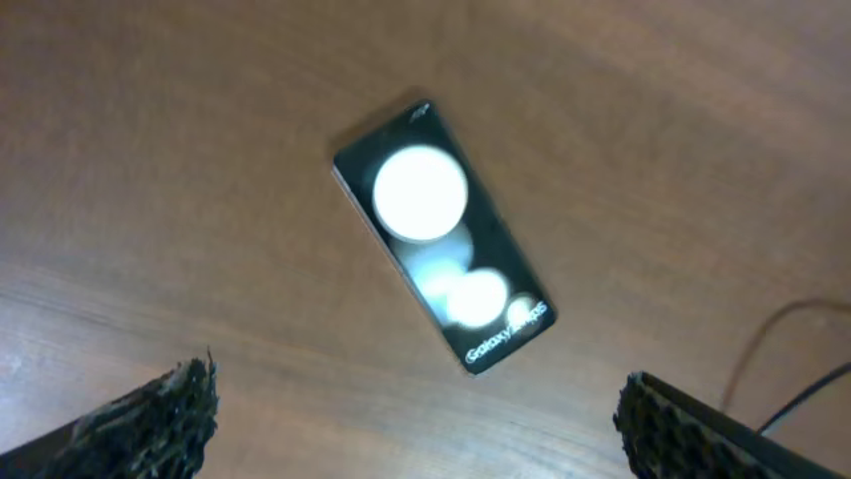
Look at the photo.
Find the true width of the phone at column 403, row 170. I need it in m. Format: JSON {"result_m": 0.070}
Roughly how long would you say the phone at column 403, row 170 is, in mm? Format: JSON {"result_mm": 165}
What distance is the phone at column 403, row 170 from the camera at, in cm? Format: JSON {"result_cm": 26.3}
